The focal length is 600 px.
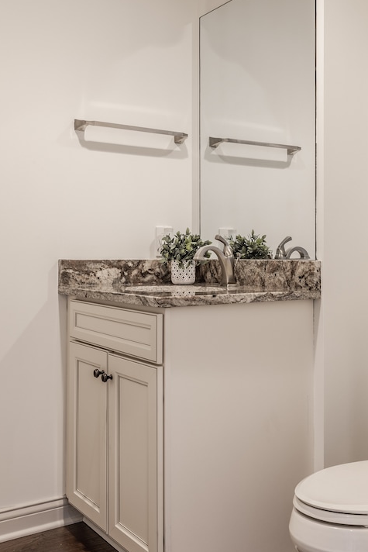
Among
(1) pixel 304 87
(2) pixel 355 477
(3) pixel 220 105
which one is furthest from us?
(3) pixel 220 105

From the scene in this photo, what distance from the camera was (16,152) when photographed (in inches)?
85.3

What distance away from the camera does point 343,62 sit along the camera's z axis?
1.98m

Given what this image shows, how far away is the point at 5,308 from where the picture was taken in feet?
7.09

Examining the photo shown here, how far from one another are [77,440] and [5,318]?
506 millimetres

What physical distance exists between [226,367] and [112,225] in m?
0.85

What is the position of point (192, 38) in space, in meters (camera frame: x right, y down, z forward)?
(0.04, -1.02, 2.56)

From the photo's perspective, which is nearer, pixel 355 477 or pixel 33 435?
pixel 355 477

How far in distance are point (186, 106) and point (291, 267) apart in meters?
0.94

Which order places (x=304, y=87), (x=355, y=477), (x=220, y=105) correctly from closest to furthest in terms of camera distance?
(x=355, y=477)
(x=304, y=87)
(x=220, y=105)

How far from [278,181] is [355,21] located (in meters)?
0.59

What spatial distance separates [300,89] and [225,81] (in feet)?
1.48

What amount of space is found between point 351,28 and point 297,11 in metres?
0.19

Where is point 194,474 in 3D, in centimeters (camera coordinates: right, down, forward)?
(3, 56, 174)

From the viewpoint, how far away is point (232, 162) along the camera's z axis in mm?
2381

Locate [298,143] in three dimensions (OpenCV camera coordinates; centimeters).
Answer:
(39, -46, 206)

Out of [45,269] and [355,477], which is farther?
[45,269]

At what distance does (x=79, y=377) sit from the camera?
218 cm

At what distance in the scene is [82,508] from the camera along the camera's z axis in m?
2.13

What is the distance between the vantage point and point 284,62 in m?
2.11

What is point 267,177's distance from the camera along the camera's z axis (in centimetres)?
222

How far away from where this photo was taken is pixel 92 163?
2329 millimetres

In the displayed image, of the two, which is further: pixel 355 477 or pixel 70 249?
pixel 70 249
